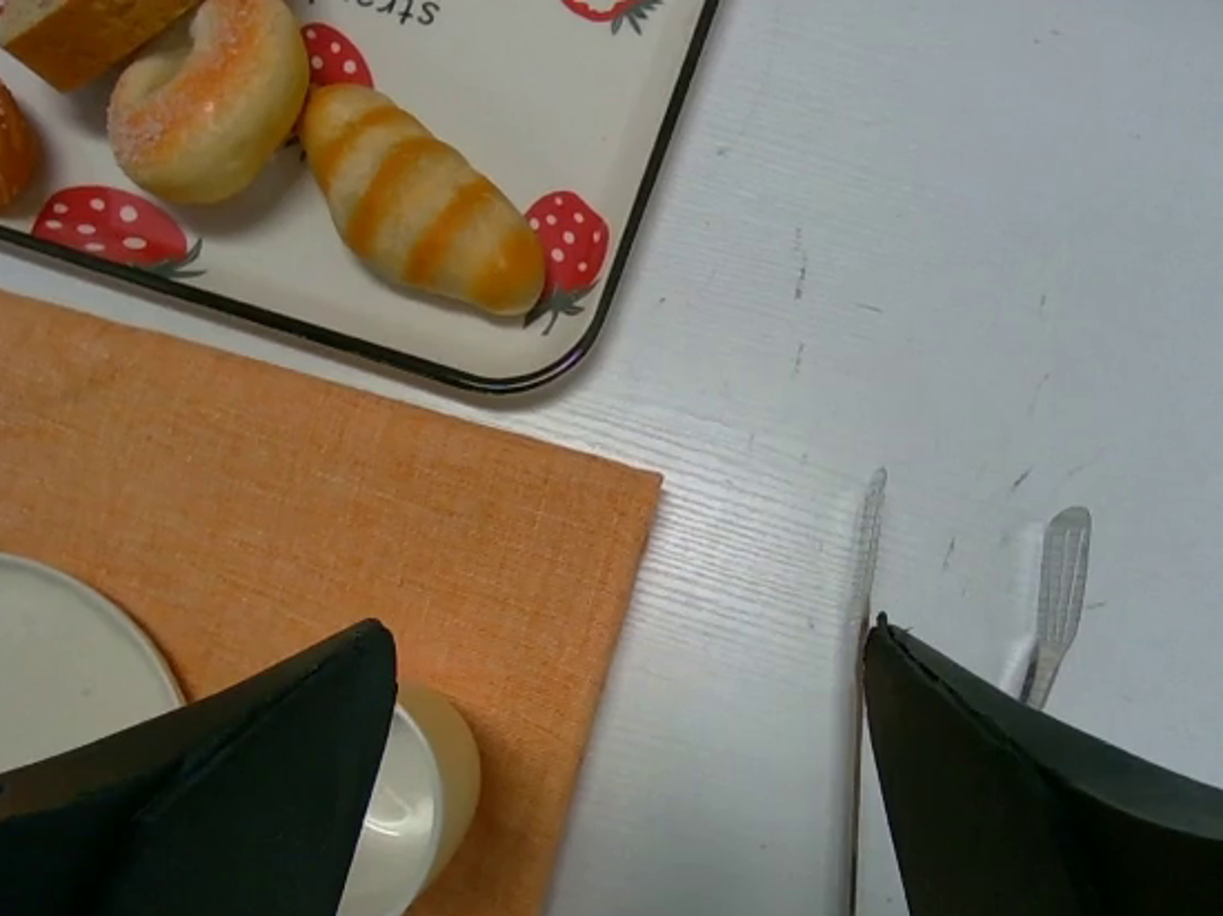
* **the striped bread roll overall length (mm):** 125
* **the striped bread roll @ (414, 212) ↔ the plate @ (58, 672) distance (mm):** 232
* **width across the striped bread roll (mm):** 57
